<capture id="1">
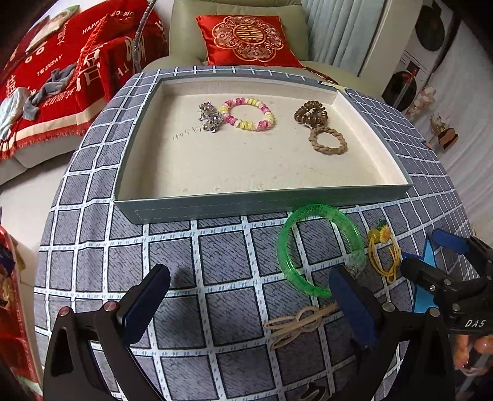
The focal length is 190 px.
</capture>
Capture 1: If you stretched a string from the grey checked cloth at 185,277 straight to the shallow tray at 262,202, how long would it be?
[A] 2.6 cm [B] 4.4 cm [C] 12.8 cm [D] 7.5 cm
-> [D] 7.5 cm
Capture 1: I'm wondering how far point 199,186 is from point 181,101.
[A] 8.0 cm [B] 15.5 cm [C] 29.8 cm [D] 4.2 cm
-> [B] 15.5 cm
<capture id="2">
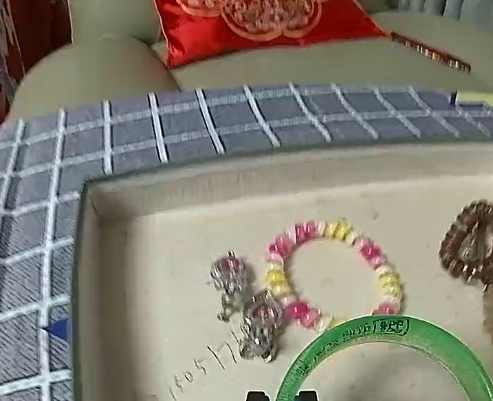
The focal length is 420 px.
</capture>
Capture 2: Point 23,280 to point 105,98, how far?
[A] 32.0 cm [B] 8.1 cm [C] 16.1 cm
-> [A] 32.0 cm
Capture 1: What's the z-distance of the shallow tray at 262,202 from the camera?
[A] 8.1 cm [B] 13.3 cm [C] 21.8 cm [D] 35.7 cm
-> [B] 13.3 cm
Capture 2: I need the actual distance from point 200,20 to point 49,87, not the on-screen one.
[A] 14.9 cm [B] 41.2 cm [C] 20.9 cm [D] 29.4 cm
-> [D] 29.4 cm
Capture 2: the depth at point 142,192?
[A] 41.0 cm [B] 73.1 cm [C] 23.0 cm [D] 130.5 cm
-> [C] 23.0 cm
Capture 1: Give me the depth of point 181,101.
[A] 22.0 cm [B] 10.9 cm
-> [A] 22.0 cm
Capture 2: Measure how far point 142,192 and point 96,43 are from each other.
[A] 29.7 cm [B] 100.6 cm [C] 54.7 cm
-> [C] 54.7 cm
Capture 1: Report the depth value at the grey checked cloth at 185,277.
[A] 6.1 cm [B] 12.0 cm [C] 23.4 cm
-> [B] 12.0 cm
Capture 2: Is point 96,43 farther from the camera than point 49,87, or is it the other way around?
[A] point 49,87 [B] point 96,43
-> [B] point 96,43
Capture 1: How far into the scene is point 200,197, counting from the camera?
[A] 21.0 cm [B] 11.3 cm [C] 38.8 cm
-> [B] 11.3 cm
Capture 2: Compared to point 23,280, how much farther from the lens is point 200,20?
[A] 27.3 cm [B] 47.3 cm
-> [B] 47.3 cm
